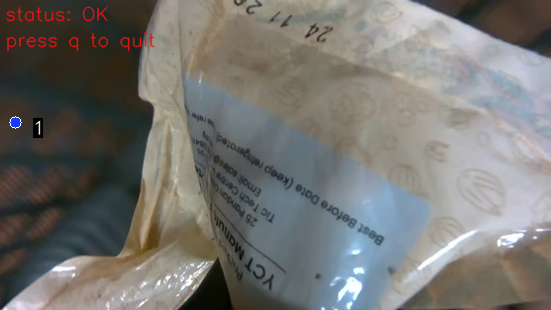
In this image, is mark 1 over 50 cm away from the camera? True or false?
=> False
